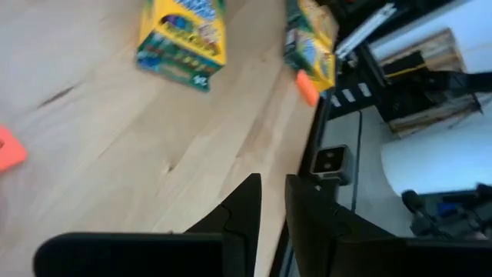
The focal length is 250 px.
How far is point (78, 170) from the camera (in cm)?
15.4
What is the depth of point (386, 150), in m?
3.265
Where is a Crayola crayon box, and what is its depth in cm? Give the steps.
Pixel: (181, 48)
Endpoints: (139, 45), (224, 45)
Size in the image = 224 - 139 = 85 px
Real size ≈ 7.6 cm
Distance = focal length * real size / size in the image = 250 * 7.6 / 85 = 22.4 cm
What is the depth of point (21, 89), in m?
0.145
